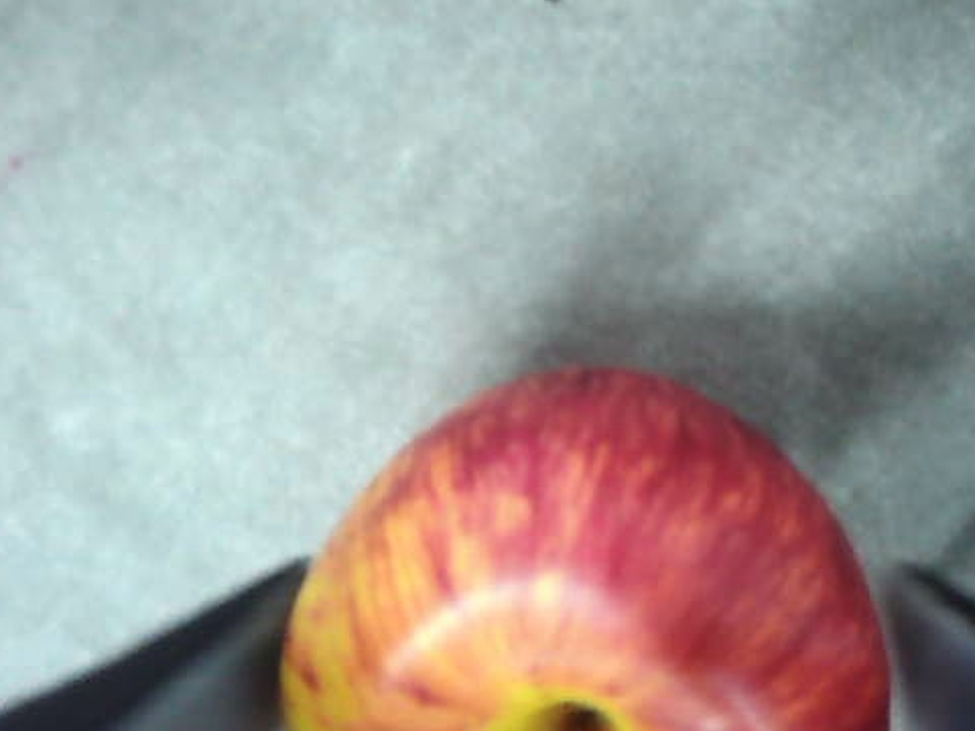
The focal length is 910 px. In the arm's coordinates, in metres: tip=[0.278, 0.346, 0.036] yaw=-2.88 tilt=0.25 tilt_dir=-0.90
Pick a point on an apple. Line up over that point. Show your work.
Apple: at (583, 630)
Where the gripper would land: (608, 580)
Error right in the image ≈ 0.003 m
Error up in the image ≈ 0.010 m (measured parallel to the ground, though from here the point appears below the landing spot)
Image right, in the arm's axes = (cos(yaw), sin(yaw)) = (cos(-2.88), sin(-2.88)) = (-0.966, -0.259)
Image up, in the arm's axes = (-sin(yaw), cos(yaw)) = (0.259, -0.966)
Move = error right × image right + error up × image up = 0.003 × (-0.966, -0.259) + 0.010 × (0.259, -0.966) = (0.000, -0.010) m
New position = tip + move = (0.278, 0.346) + (0.000, -0.010) = (0.278, 0.336) m
Length of the move = √(0.000² + (-0.010)²) = 0.010 m
Lined up to begin with (within 0.02 m)? 0.010 < 0.02, so yes
